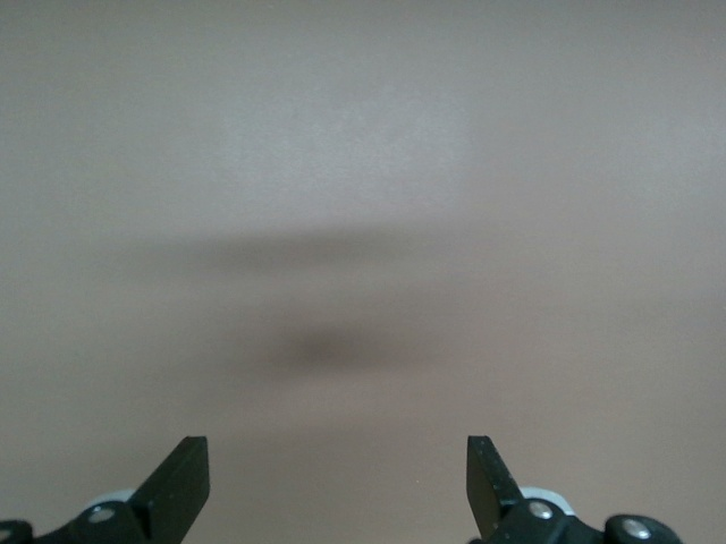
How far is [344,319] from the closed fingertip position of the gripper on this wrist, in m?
0.208

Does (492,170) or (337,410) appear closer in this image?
(492,170)

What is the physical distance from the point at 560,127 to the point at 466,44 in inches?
4.04

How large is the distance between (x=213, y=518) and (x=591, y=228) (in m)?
0.423

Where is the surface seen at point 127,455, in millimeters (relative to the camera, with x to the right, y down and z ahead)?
(-204, 152, 372)

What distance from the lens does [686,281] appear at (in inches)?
15.84

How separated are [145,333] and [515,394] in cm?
32.5

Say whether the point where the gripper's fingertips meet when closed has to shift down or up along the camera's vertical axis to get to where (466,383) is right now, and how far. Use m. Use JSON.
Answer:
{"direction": "down", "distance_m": 0.034}

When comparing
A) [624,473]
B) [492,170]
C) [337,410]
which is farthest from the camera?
[624,473]

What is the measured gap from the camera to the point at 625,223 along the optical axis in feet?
1.260

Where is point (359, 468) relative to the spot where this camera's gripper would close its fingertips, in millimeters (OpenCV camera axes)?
(4, 113, 235)

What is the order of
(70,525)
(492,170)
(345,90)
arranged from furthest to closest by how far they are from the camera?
(492,170), (345,90), (70,525)

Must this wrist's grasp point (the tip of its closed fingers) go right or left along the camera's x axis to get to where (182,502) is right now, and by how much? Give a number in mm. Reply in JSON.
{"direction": "left", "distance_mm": 44}

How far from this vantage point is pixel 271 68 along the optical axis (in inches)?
12.85

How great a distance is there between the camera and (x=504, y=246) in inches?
14.74

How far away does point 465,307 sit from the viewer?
0.381 metres

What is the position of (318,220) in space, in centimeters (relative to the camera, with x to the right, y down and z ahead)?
(-3.9, -4.5, 35.2)

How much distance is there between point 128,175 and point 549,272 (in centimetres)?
35.2

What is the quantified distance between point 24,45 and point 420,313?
0.351 meters

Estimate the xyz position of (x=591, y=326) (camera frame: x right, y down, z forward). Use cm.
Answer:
(20.6, 4.6, 39.9)

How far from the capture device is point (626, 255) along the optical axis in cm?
39.0

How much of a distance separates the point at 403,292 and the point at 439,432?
0.450 ft

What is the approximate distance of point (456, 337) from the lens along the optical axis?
15.16 inches

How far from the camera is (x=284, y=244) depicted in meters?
0.353

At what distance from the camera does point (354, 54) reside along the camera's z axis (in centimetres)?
33.1

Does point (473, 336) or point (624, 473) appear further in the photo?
point (624, 473)
